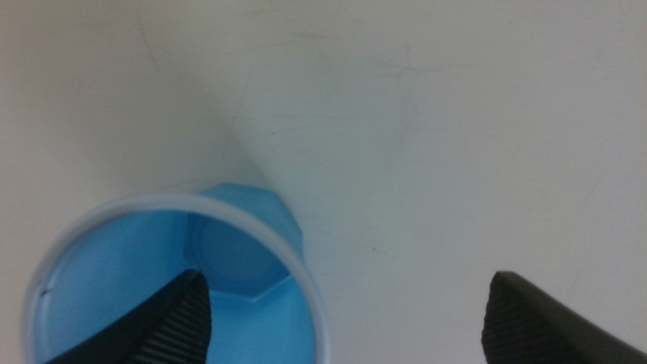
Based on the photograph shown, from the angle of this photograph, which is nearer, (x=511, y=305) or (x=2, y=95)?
(x=511, y=305)

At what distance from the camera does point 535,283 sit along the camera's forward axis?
186 mm

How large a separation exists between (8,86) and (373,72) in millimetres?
136

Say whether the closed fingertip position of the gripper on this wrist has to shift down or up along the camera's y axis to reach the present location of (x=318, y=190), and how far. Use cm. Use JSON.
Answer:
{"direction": "up", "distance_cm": 2.8}

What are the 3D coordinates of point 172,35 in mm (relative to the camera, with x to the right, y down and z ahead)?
(-55, -53, 167)

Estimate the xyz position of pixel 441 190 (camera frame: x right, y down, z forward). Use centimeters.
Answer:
(4.6, 0.4, 18.0)

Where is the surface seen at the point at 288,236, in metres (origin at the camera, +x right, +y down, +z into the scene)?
(-0.014, 0.022, 0.180)

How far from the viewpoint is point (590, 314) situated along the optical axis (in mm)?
189

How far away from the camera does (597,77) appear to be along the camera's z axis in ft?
0.562

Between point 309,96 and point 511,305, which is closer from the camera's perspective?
point 511,305

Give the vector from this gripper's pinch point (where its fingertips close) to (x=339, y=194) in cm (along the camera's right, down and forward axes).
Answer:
(0.0, -2.6, 6.2)

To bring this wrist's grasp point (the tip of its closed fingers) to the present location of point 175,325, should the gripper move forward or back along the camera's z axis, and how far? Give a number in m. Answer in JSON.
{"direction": "back", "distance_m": 0.024}

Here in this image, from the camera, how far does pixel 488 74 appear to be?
17.1 centimetres

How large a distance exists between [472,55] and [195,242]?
0.416 feet

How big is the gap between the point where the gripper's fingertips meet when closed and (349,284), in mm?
70

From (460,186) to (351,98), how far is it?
55 millimetres

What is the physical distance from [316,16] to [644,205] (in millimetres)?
147

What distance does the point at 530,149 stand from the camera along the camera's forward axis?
176 millimetres

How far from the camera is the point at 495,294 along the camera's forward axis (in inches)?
4.42

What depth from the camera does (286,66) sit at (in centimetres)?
17.1

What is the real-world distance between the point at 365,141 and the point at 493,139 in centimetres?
4.9

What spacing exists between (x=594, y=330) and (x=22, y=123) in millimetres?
193

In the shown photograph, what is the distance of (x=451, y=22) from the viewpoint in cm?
16.8

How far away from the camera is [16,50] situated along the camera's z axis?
16.8 centimetres

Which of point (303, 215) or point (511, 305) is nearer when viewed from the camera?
point (511, 305)
